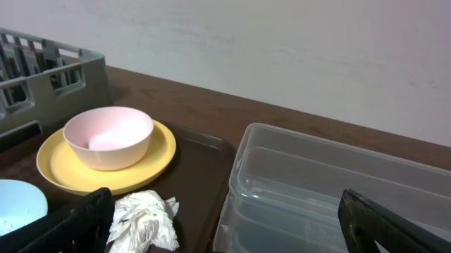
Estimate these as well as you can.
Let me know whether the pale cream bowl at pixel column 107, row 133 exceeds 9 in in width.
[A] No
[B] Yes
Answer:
[A] No
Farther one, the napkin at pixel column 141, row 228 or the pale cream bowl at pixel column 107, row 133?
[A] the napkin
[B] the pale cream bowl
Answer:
[B] the pale cream bowl
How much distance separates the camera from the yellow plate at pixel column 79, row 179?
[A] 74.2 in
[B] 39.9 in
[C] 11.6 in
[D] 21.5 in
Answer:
[C] 11.6 in
